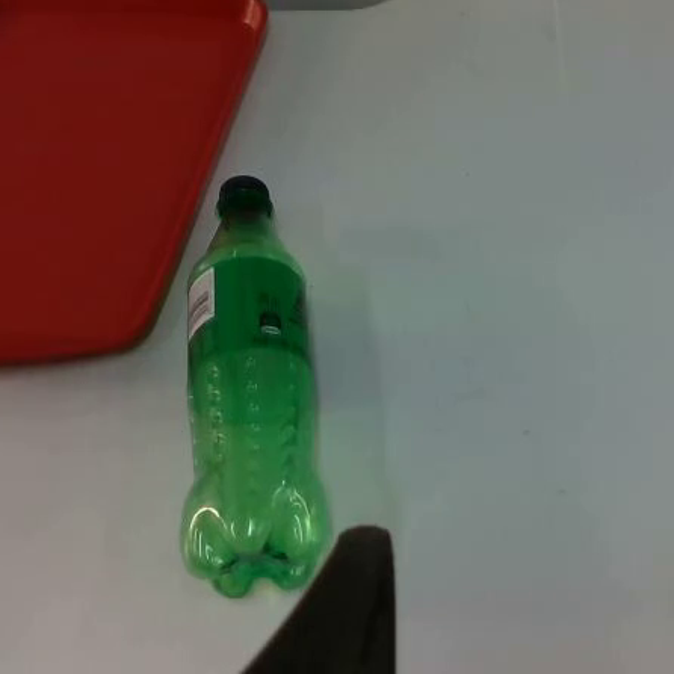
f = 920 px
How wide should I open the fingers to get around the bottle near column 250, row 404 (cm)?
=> approx. 5.8 centimeters
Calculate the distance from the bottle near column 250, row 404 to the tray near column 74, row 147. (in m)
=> approx. 0.291 meters
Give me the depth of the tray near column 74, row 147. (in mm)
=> approx. 601 millimeters
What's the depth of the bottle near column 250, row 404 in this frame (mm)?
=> approx. 405 millimeters
